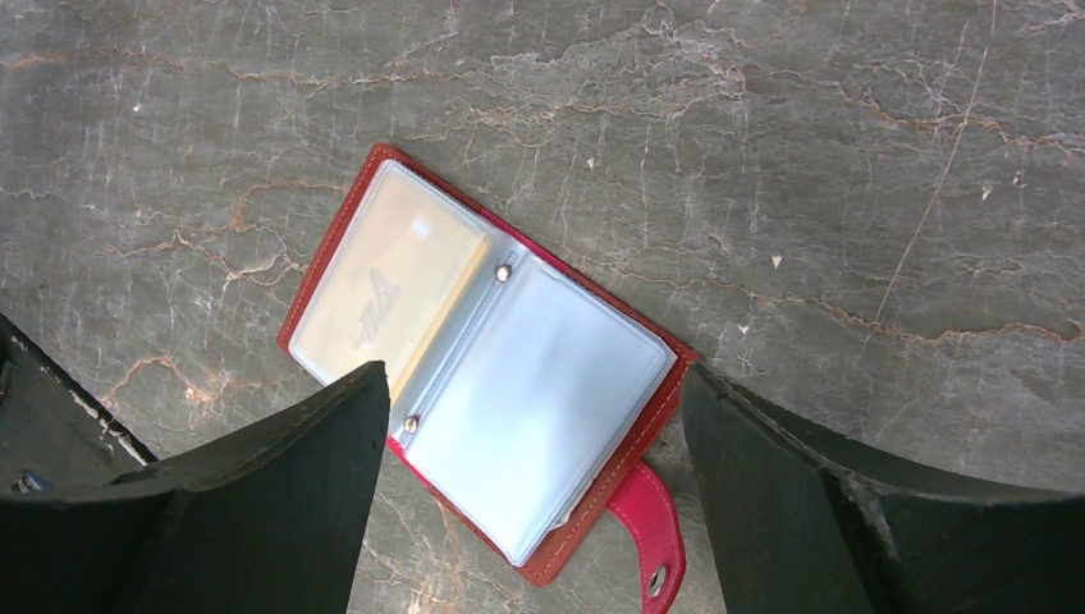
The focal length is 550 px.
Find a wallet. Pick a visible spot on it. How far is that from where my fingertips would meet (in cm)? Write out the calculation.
Where the fingertips would meet: at (533, 371), depth ≈ 15.0 cm
Wallet: at (536, 374), depth ≈ 19.7 cm
Ahead = object depth - fingertip depth = 19.7 - 15.0 = 4.7 cm
Right of the fingertips ≈ 0.1 cm
Down from the fingertips ≈ 0.6 cm
Straight-line distance = √(ahead² + right² + down²) = √(4.7² + 0.1² + 0.6²) = 4.7 cm
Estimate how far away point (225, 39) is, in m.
0.276
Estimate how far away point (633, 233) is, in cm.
19.3
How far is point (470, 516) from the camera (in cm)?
20.5
